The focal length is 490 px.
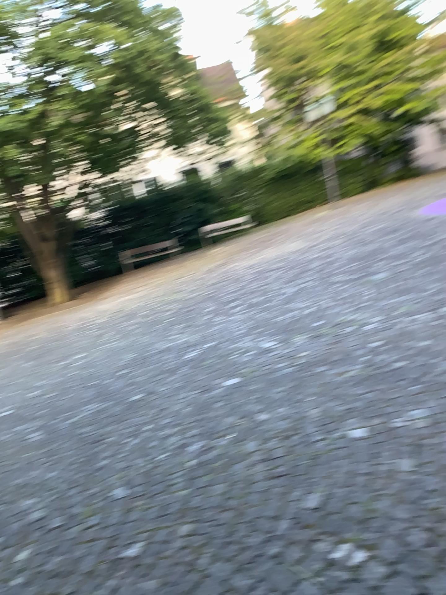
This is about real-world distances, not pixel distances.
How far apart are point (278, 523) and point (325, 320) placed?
108 inches

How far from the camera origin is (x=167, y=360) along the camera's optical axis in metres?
4.97

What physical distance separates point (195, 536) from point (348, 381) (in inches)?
58.8

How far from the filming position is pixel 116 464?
304 centimetres

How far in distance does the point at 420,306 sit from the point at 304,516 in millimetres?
2643

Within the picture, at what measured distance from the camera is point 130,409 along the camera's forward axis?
393 cm

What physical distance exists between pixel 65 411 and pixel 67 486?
1467 mm

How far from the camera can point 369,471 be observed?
2211 mm

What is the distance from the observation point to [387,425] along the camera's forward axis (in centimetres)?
255

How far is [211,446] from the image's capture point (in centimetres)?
292

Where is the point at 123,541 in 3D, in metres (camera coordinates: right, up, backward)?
(-0.45, -1.15, -2.27)

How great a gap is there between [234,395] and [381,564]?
195cm

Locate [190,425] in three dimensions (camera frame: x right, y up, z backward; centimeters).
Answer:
(-21, -90, -330)

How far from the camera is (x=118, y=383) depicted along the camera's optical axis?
4.70 meters

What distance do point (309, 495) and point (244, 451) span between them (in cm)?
63

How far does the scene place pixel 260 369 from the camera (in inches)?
155

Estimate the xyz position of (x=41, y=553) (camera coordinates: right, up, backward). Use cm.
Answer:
(-87, -126, -238)

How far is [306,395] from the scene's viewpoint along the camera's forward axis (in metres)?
3.20
